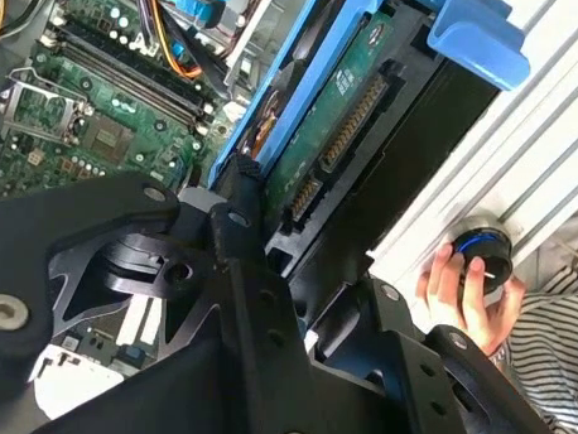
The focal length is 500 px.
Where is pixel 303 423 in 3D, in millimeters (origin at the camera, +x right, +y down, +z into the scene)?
(2, 28, 67)

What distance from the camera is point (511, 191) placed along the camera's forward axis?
20.96 inches

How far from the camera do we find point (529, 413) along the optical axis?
0.10 m

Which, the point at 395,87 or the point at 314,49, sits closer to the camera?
the point at 395,87

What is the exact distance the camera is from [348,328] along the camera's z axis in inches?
4.84

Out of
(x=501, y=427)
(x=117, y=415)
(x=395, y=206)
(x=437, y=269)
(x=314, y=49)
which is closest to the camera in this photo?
(x=117, y=415)

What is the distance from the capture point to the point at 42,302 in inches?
2.69

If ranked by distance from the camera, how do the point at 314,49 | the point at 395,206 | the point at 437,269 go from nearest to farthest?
1. the point at 395,206
2. the point at 314,49
3. the point at 437,269

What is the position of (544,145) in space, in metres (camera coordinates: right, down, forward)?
(0.250, -0.070, 0.508)

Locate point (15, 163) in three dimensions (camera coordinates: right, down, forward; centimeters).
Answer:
(-27.2, -5.4, 48.0)

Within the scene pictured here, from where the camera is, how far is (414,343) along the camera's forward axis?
0.332ft

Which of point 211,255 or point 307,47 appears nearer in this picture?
point 211,255

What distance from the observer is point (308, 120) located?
0.14 metres

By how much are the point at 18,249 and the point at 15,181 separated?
0.48m

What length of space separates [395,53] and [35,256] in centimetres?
8.6

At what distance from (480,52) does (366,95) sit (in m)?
0.03

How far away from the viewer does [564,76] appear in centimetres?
47.6

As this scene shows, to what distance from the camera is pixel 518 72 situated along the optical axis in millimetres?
107

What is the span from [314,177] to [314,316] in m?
0.04

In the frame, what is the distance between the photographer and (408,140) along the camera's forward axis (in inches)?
4.73

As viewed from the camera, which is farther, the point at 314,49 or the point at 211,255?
the point at 314,49

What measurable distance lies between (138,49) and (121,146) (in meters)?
0.10

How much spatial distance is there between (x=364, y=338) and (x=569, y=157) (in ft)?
1.59
